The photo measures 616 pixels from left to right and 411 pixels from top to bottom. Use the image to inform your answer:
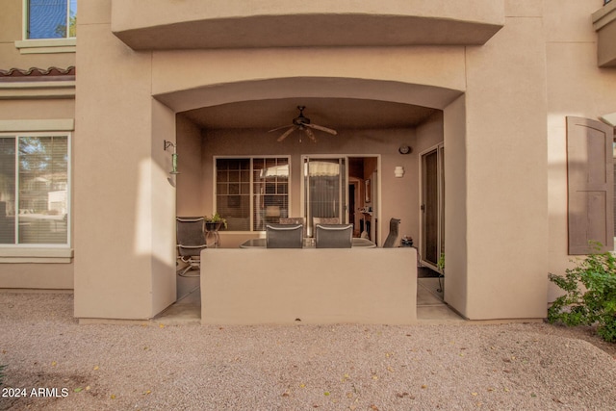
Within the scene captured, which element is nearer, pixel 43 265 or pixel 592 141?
pixel 592 141

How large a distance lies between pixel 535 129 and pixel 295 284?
3039 millimetres

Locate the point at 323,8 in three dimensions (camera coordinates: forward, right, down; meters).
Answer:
(2.70, 0.14, -1.78)

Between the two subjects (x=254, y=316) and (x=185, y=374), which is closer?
(x=185, y=374)

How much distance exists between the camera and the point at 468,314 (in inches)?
126

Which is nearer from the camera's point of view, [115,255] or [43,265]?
[115,255]

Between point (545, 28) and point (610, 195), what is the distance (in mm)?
2214

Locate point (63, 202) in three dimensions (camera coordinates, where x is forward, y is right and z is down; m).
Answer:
(4.44, -3.63, -0.04)

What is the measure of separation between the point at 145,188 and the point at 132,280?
1.01m

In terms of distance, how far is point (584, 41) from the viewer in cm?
371

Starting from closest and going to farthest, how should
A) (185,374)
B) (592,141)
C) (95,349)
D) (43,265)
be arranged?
(185,374)
(95,349)
(592,141)
(43,265)

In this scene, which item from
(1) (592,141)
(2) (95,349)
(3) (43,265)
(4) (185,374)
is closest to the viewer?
(4) (185,374)

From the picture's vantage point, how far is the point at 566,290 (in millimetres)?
3123

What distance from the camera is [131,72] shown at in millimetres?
3246

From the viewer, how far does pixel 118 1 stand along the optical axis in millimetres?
2932

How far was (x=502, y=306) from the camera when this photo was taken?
320 cm

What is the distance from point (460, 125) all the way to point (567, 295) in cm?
214

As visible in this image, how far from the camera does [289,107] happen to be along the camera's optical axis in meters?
5.20

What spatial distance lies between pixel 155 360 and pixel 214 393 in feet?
2.62

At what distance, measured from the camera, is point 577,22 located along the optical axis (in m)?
3.70

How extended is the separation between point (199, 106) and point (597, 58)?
4.97 metres

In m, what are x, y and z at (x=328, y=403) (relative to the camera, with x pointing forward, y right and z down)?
(1.99, 0.14, 1.32)

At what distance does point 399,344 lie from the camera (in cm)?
281
